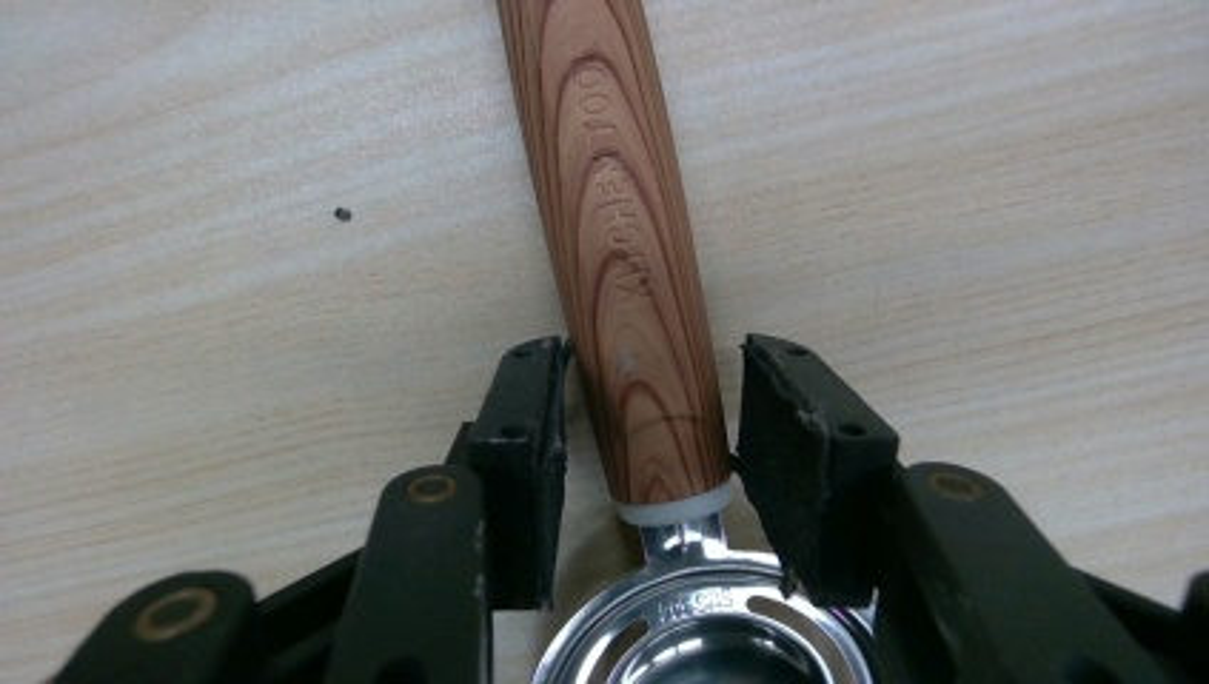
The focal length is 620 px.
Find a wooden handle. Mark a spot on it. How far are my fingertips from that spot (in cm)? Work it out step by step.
Where the fingertips would meet: pixel (657, 383), depth ≈ 11.4 cm
Wooden handle: pixel (580, 58), depth ≈ 9.4 cm
Forward = object depth - fingertip depth = 9.4 - 11.4 = -2.0 cm
Right of the fingertips ≈ -1.3 cm
Down from the fingertips ≈ -5.1 cm
Distance = sqrt(forward^2 + right^2 + down^2) = sqrt((-2.0)^2 + (-1.3)^2 + (-5.1)^2) = 5.6 cm
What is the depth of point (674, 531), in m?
0.10
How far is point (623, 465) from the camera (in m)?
0.10
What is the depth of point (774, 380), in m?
0.08
